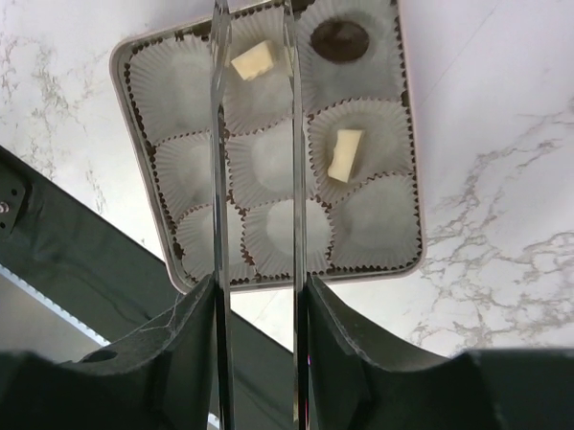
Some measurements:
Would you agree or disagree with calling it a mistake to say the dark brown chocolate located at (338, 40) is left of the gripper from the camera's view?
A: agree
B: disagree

A

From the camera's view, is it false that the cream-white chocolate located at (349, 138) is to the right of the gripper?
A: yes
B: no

B

